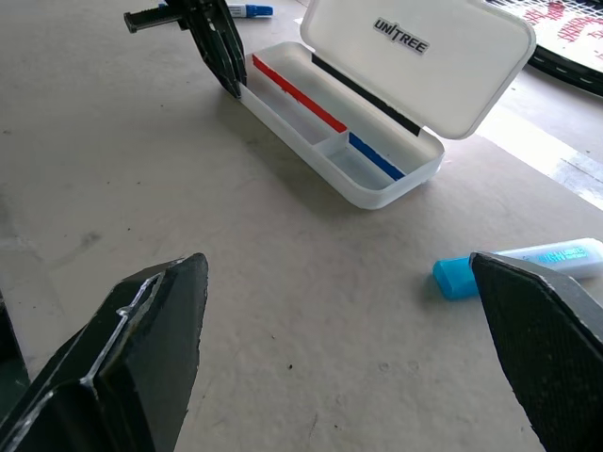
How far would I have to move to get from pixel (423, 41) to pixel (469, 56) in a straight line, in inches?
1.5 inches.
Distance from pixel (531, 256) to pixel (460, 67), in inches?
5.7 inches.
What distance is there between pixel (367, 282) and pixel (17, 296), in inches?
7.5 inches.
